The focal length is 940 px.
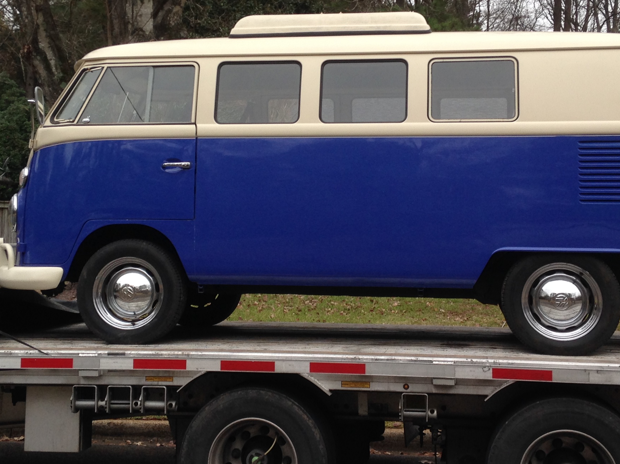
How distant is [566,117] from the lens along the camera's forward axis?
19.7ft

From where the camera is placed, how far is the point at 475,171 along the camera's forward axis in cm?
605

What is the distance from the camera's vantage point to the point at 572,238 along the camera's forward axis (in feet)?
19.6

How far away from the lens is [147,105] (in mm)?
6610

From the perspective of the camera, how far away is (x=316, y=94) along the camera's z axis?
6.37 m

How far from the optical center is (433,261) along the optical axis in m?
6.13

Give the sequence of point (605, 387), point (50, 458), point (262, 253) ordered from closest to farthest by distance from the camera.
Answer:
1. point (605, 387)
2. point (262, 253)
3. point (50, 458)

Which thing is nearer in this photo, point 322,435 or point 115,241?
point 322,435

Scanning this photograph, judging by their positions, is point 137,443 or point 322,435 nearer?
point 322,435

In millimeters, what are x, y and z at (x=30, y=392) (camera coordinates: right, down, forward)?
(-1694, 975, 5748)

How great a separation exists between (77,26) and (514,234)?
94.6ft

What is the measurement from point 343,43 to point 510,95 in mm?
1224

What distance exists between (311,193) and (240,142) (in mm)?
613

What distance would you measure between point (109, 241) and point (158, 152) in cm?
75

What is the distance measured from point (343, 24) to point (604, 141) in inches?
78.4

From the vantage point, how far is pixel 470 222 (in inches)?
238

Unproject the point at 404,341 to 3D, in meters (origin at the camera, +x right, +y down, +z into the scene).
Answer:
(0.67, 0.77, 6.66)

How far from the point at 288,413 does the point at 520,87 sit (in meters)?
2.58

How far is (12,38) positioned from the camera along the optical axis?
3267 cm

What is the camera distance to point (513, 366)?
17.0ft

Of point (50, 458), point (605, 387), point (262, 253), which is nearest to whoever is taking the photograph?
point (605, 387)

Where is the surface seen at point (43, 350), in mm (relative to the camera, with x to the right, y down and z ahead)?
(-1630, 725, 5789)

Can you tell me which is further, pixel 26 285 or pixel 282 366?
pixel 26 285
